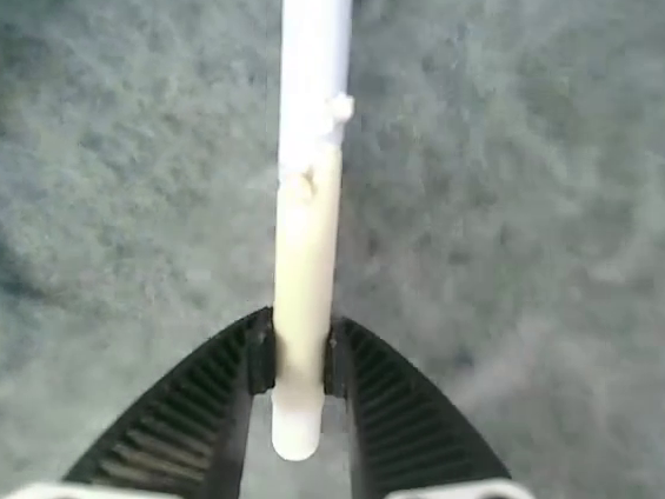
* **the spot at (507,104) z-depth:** 12.1 centimetres
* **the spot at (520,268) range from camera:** 13.4 centimetres
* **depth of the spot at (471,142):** 12.4 centimetres
